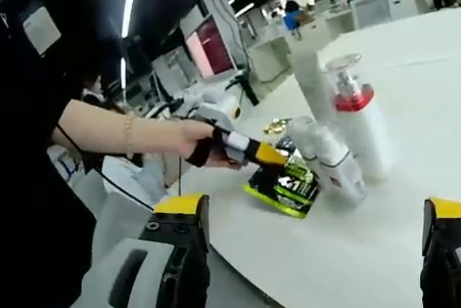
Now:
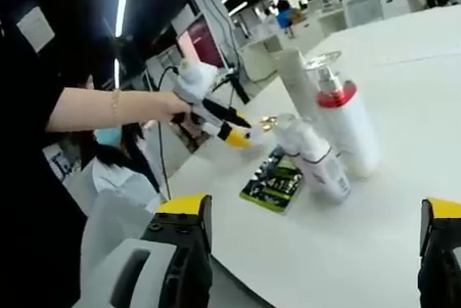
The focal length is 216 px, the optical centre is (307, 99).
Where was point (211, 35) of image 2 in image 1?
[220, 36]
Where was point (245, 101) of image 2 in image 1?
[255, 103]
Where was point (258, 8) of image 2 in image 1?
[264, 9]
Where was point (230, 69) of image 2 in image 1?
[239, 70]
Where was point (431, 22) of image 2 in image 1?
[441, 24]
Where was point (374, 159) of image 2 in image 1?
[389, 161]
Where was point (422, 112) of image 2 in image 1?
[435, 114]
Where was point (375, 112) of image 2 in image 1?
[388, 114]
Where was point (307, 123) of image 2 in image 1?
[325, 126]
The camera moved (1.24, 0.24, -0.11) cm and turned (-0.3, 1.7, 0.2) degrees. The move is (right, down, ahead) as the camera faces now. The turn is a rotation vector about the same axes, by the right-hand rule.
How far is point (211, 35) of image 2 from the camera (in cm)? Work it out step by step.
Match in image 1: (220, 36)
Lens distortion: too large to triangulate
Depth by eye ~ 68.9 cm
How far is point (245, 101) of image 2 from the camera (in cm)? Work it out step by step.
Match in image 1: (255, 103)
Lens distortion: small
Corrected for the turn = (255, 103) rotated by (0.3, -1.7, -0.2) degrees = (248, 102)
Parallax in x = 248 - 245 = 3 px, too small to triangulate
Depth by eye ~ 94.3 cm
